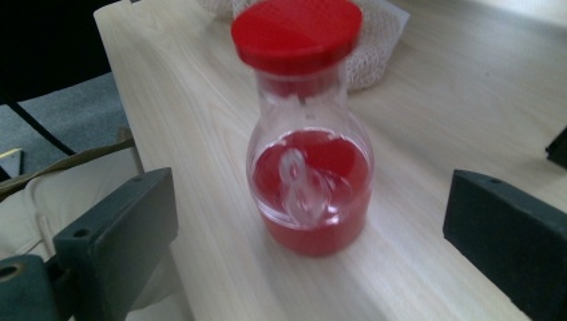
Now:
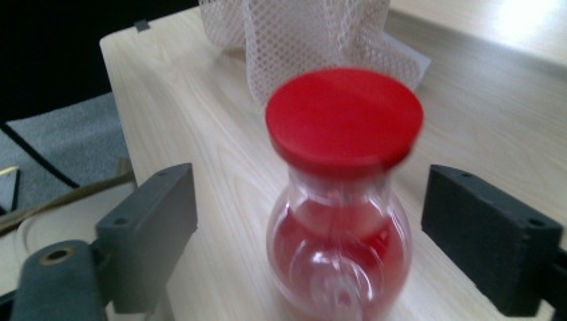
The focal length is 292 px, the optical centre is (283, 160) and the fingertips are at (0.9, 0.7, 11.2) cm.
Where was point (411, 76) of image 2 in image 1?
[391, 31]
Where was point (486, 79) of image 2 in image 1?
[470, 37]
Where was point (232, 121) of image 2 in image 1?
[222, 81]
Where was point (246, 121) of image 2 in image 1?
[236, 81]
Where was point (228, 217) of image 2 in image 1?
[217, 163]
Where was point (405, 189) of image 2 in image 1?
[383, 135]
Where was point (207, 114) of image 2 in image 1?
[199, 76]
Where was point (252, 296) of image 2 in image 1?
[238, 226]
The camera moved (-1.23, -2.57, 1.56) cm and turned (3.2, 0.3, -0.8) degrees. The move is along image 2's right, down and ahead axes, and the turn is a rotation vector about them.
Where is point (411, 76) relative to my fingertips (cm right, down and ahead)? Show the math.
In image 1: (391, 31)
Lens distortion: small
Corrected for the turn = (391, 31) rotated by (-3.2, -0.3, 0.8) degrees = (389, 52)
Parallax in y = 52 − 76 = -24 px
Pixels from centre = 52 − 160 = -108 px
Depth = (focal length × move down − pixels from centre × move ahead) / parallax = (292 × (-2.57) − (-108) × 1.56) / (-24) = (-750.44 − (-168.48)) / (-24) = -581.96 / (-24) = 24.2 cm
Right of the camera = (x − centre x) × depth / focal length = (411 − 283) × 24.2 / 292 = 10.6 cm
Down from the camera = (y − centre y) × depth / focal length = (76 − 160) × 24.2 / 292 = -7.0 cm
From the fingertips = (right, down, depth) − fingertips = (10.6, -7.0, 24.2) − (0.9, 0.7, 11.2) = (9.7, -7.7, 13.0) cm
Would the fingertips close on that exact spot? no
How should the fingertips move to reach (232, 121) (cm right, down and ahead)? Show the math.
In image 1: (222, 81)
Lens distortion: small
Corrected for the turn = (222, 81) rotated by (-3.2, -0.3, 0.8) degrees = (222, 97)
Parallax in y = 97 − 121 = -24 px
Pixels from centre = 97 − 160 = -63 px
Depth = (focal length × move down − pixels from centre × move ahead) / parallax = (292 × (-2.57) − (-63) × 1.56) / (-24) = (-750.44 − (-98.28)) / (-24) = -652.16 / (-24) = 27.2 cm
Right of the camera = (x − centre x) × depth / focal length = (232 − 283) × 27.2 / 292 = -4.8 cm
Down from the camera = (y − centre y) × depth / focal length = (121 − 160) × 27.2 / 292 = -3.6 cm
From the fingertips = (right, down, depth) − fingertips = (-4.8, -3.6, 27.2) − (0.9, 0.7, 11.2) = (-5.7, -4.3, 16.0) cm
Would the fingertips close on that exact spot? no
